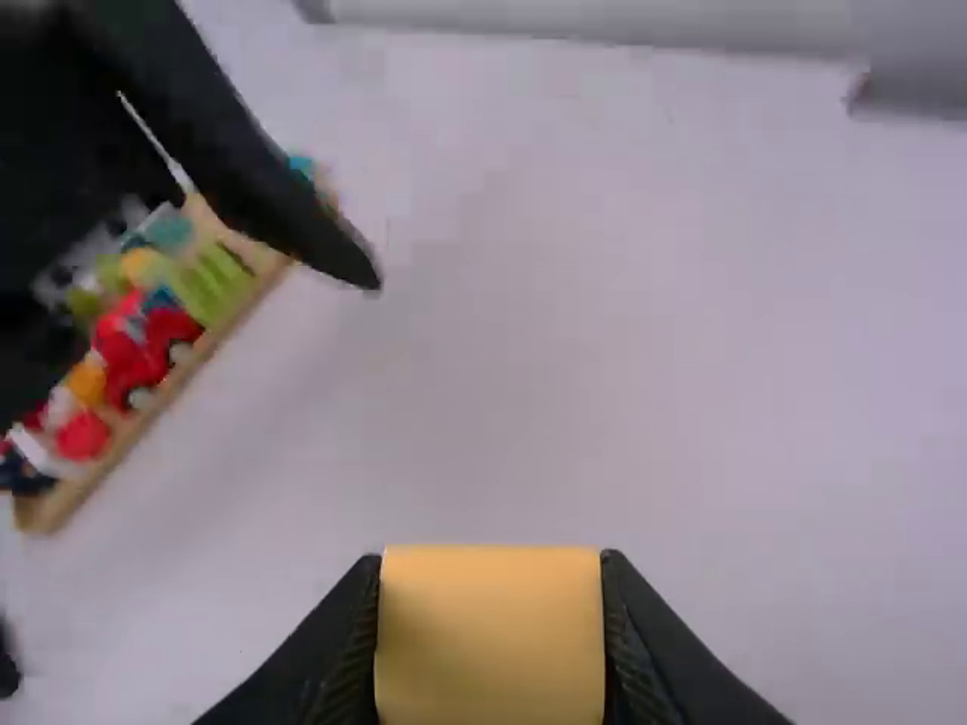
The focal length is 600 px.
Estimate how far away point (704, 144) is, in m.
0.33
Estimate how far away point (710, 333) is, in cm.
27.0
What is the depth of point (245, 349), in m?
0.46
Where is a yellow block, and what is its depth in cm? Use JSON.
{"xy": [491, 633], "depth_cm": 8.0}
